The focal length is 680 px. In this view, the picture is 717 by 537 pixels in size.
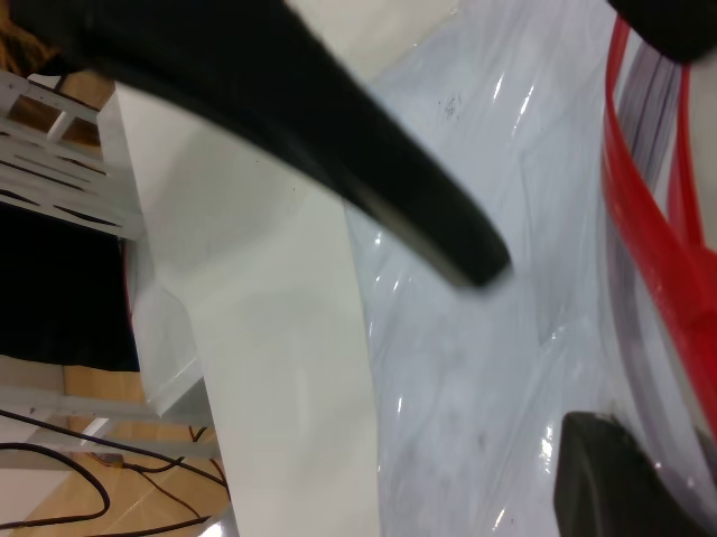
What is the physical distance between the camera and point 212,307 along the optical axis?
0.450 m

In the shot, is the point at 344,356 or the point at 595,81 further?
the point at 344,356

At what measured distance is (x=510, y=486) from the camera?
0.276 m

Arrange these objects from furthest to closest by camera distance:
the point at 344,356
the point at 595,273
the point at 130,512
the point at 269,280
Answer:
1. the point at 130,512
2. the point at 269,280
3. the point at 344,356
4. the point at 595,273

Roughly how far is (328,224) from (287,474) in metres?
0.139

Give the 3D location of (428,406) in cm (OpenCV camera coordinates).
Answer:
(3.5, 6.1, 31.1)

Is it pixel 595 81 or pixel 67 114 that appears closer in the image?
pixel 595 81

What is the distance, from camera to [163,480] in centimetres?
157.4

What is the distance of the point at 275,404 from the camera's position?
1.266ft

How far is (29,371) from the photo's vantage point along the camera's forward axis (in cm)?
133.7

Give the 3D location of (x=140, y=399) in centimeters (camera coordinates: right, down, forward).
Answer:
(-37.8, 22.5, 122.3)

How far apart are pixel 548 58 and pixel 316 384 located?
198 mm

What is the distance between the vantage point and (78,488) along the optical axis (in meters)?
1.947

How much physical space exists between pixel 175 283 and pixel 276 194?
4.57 inches

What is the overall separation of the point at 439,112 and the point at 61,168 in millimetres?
899

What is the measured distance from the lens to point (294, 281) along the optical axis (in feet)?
1.300

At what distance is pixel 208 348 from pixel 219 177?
121mm

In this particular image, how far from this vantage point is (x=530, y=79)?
12.21 inches

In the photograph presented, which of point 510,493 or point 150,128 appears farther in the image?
point 150,128

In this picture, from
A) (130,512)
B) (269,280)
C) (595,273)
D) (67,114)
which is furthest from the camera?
(130,512)

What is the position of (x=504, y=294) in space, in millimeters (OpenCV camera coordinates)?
(66, 9, 295)

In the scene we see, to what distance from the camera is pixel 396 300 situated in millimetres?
338

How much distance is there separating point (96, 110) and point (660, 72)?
1.238m
